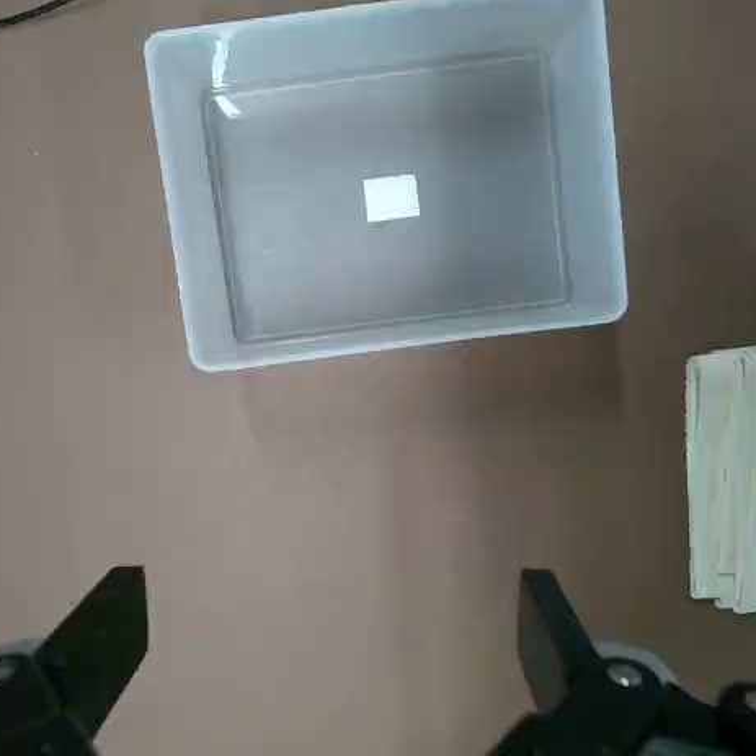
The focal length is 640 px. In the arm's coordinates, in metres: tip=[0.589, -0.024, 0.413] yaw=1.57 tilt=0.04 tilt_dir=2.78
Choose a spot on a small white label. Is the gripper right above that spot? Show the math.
Small white label: at (391, 196)
Where the gripper would land: (363, 387)
Offset right in the picture ≈ 0.026 m
Offset up in the picture ≈ 0.167 m
Picture right, in the arm's axes = (cos(yaw), sin(yaw)) = (cos(1.57), sin(1.57)) = (0.001, 1.000)
Picture up, in the arm's axes = (-sin(yaw), cos(yaw)) = (-1.000, 0.001)
Move = offset right × picture right + offset up × picture up = 0.026 × (0.001, 1.000) + 0.167 × (-1.000, 0.001) = (-0.167, 0.026) m
Target = tip + move = (0.589, -0.024) + (-0.167, 0.026) = (0.422, 0.002) m
Distance to move = √((-0.167)² + 0.026²) = 0.169 m
Lined up (within 0.02 m)? 0.169 ≥ 0.02, so no
